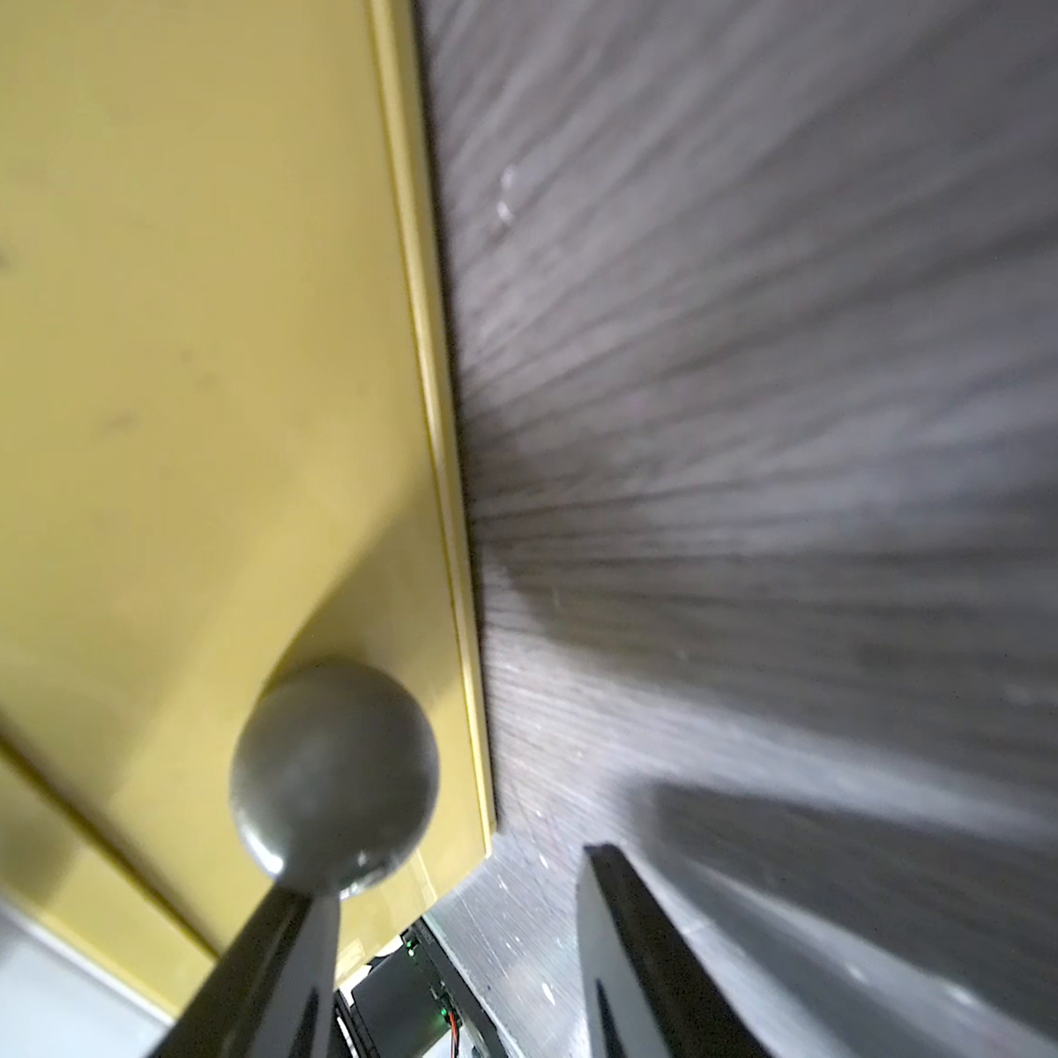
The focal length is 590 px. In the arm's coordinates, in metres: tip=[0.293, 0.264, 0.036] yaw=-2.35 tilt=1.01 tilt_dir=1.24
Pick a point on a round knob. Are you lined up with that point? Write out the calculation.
Round knob: pixel (333, 786)
Going straight down, the gripper lands at: (577, 789)
Offset right in the picture ≈ -0.013 m
Offset up in the picture ≈ 0.026 m
Picture right, in the arm's axes = (cos(yaw), sin(yaw)) = (cos(-2.35), sin(-2.35)) = (-0.703, -0.711)
Picture up, in the arm's axes = (-sin(yaw), cos(yaw)) = (0.711, -0.703)
Move = offset right × picture right + offset up × picture up = -0.013 × (-0.703, -0.711) + 0.026 × (0.711, -0.703) = (0.028, -0.009) m
Goal = tip + move = (0.293, 0.264) + (0.028, -0.009) = (0.321, 0.255) m
Distance to move = √(0.028² + (-0.009)²) = 0.029 m
Lined up (within 0.02 m)? 0.029 ≥ 0.02, so no
